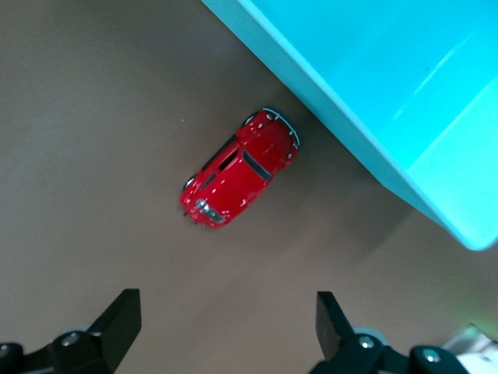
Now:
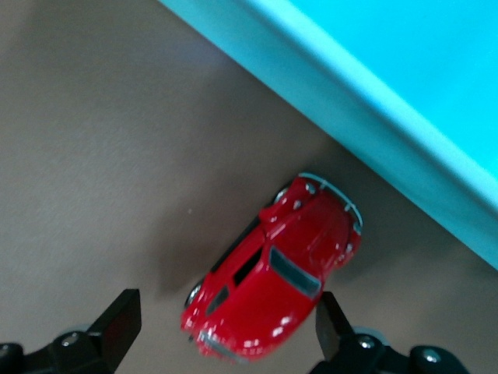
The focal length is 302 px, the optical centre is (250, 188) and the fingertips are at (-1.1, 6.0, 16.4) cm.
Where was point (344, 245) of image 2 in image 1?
[286, 154]
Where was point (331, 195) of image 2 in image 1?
[281, 123]
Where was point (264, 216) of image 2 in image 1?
[238, 133]
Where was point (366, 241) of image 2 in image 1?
[301, 157]
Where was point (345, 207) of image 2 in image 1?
[290, 132]
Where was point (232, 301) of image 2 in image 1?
[218, 180]
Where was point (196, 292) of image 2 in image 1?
[191, 181]
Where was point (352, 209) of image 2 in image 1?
[294, 134]
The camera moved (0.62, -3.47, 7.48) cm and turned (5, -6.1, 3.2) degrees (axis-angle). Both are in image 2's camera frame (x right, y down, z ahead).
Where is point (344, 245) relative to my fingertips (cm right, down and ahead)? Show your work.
In image 1: (286, 154)
Lens distortion: small
Corrected for the turn = (286, 154) rotated by (-5, 6.1, -3.2) degrees = (318, 177)
Disparity in y = 177 - 245 = -68 px
Pixels from centre = 177 - 188 = -11 px
Depth = (focal length · move down - pixels from centre · move ahead) / disparity = (302 · (-3.47) - (-11) · 7.48) / (-68) = (-1047.94 - (-82.28)) / (-68) = -965.66 / (-68) = 14.2 cm
Right of the camera = (x - centre x) · depth / focal length = (344 - 250) · 14.2 / 302 = 4.4 cm
Down from the camera = (y - centre y) · depth / focal length = (245 - 188) · 14.2 / 302 = 2.7 cm
From the fingertips = (right, down, depth) - fingertips = (4.4, 2.7, 14.2) - (-1.1, 6.0, 16.4) = (5.5, -3.3, -2.2) cm
Would the fingertips close on that exact spot? no
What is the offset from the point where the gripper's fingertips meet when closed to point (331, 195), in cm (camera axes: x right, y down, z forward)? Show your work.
In image 1: (281, 123)
Lens distortion: small
Corrected for the turn = (281, 123) rotated by (-5, 6.1, -3.2) degrees = (310, 147)
Disparity in y = 147 - 195 = -48 px
Pixels from centre = 147 - 188 = -41 px
Depth = (focal length · move down - pixels from centre · move ahead) / disparity = (302 · (-3.47) - (-41) · 7.48) / (-48) = (-1047.94 - (-306.68)) / (-48) = -741.26 / (-48) = 15.4 cm
Right of the camera = (x - centre x) · depth / focal length = (331 - 250) · 15.4 / 302 = 4.1 cm
Down from the camera = (y - centre y) · depth / focal length = (195 - 188) · 15.4 / 302 = 0.4 cm
From the fingertips = (right, down, depth) - fingertips = (4.1, 0.4, 15.4) - (-1.1, 6.0, 16.4) = (5.2, -5.6, -1.0) cm
Would the fingertips close on that exact spot? no
